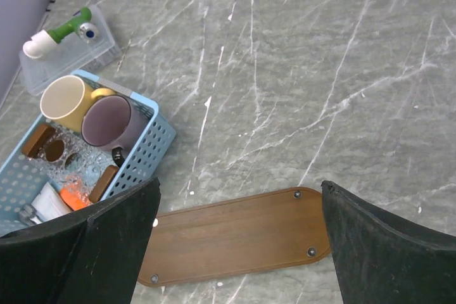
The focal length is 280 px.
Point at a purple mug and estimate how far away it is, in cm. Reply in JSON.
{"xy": [114, 123], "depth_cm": 41.5}
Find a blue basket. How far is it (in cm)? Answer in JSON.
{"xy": [11, 191], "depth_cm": 46.5}
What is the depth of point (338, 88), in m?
0.45
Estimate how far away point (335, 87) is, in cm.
45.0
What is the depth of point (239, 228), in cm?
38.3
